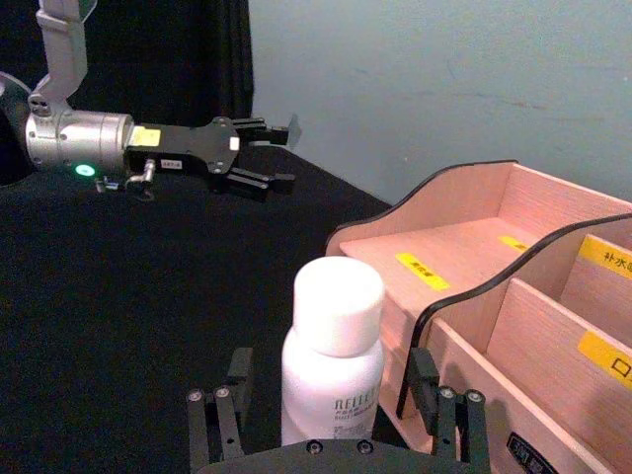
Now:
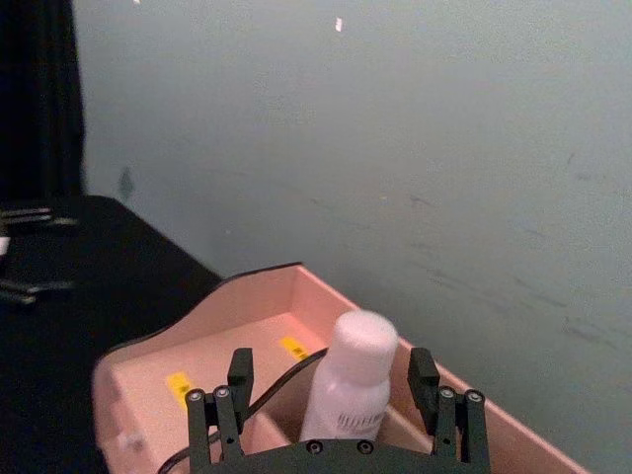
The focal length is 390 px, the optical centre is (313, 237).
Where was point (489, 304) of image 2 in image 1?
out of view
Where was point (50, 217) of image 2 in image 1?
[266, 126]
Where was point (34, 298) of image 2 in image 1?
[267, 185]
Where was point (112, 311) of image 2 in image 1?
[302, 229]
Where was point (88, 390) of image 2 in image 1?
hidden
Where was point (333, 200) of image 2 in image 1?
[546, 98]
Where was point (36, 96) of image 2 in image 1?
[215, 59]
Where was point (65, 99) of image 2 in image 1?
[237, 59]
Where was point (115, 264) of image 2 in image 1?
[295, 195]
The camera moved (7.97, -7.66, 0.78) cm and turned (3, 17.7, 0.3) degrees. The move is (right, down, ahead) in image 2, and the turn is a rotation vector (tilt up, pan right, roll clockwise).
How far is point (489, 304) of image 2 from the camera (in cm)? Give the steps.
In image 1: out of view, so can't triangulate
Depth ≈ 33.6 cm
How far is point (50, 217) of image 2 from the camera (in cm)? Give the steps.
In image 1: (266, 126)
Lens distortion: small
With the camera's turn undone = (266, 126) rotated by (-3, -17.7, -0.3) degrees = (136, 140)
Parallax in x = 136 - 50 = 86 px
Pixels from centre = 136 - 313 = -177 px
Depth = (focal length * move right - pixels from centre * move ahead) / parallax = (390 * 7.97 - (-177) * 0.78) / 86 = (3108.3 - (-138.06)) / 86 = 3246.36 / 86 = 37.7 cm
